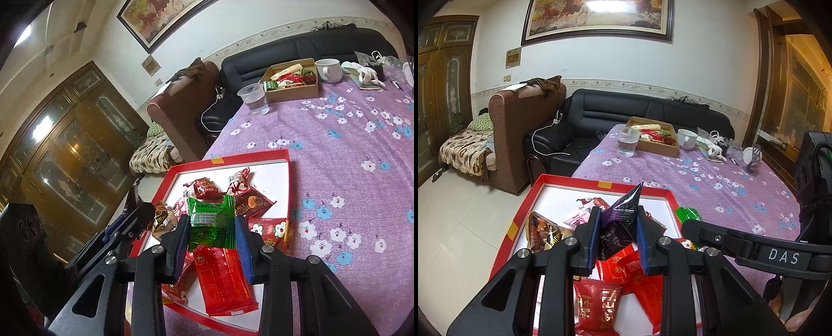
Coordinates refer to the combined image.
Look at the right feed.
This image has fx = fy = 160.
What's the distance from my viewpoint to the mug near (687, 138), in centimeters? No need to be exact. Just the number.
55
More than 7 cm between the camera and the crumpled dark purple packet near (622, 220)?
Yes
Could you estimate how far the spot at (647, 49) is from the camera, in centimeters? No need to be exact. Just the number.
134
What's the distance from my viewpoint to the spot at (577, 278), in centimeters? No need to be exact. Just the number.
14
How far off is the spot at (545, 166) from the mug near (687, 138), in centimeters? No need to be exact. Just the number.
108
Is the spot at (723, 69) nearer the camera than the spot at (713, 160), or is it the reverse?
spot at (713, 160)
